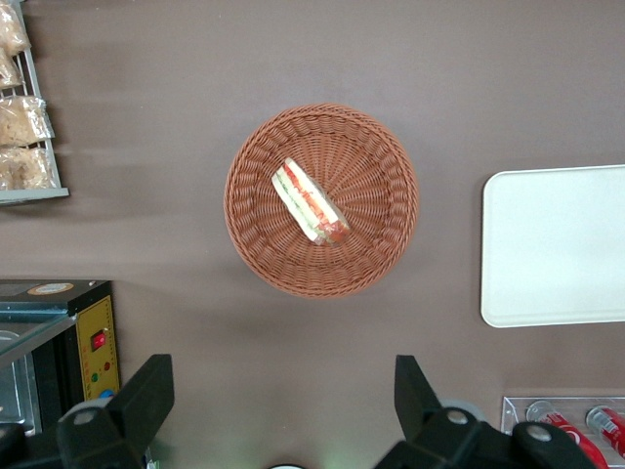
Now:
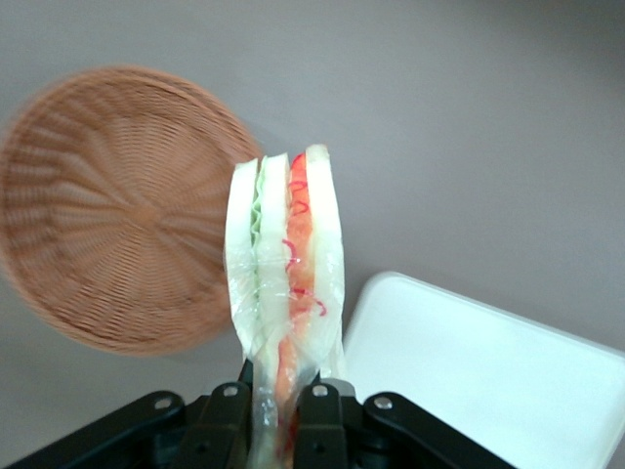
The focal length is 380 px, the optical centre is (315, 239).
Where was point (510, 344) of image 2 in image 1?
[601, 190]
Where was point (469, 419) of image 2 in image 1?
[591, 256]
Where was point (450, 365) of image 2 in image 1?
[562, 223]
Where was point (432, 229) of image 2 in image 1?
[512, 132]
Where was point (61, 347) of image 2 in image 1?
[293, 313]
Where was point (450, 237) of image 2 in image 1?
[528, 133]
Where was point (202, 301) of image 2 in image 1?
[377, 243]
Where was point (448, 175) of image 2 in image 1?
[510, 90]
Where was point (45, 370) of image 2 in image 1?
[289, 332]
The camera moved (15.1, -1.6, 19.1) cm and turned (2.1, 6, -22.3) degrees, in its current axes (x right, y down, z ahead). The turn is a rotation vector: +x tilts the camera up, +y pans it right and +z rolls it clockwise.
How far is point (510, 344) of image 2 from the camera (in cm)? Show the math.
In image 1: (601, 190)
Lens distortion: small
With the camera's turn undone = (601, 190) rotated by (-2.1, -6, 22.3) degrees = (539, 304)
Disparity in y = 304 − 344 = -40 px
Pixels from centre = 304 − 239 = 65 px
Depth = (focal length × move down − pixels from centre × move ahead) ÷ disparity = (380 × (-1.6) − 65 × 19.1) ÷ (-40) = (-608 − 1241.5) ÷ (-40) = -1849.5 ÷ (-40) = 46.2 cm
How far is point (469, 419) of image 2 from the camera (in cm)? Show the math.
In image 1: (591, 256)
Lens distortion: small
With the camera's turn undone = (591, 256) rotated by (-2.1, -6, 22.3) degrees = (509, 358)
Disparity in y = 358 − 419 = -61 px
Pixels from centre = 358 − 239 = 119 px
Depth = (focal length × move down − pixels from centre × move ahead) ÷ disparity = (380 × (-1.6) − 119 × 19.1) ÷ (-61) = (-608 − 2272.9) ÷ (-61) = -2880.9 ÷ (-61) = 47.2 cm
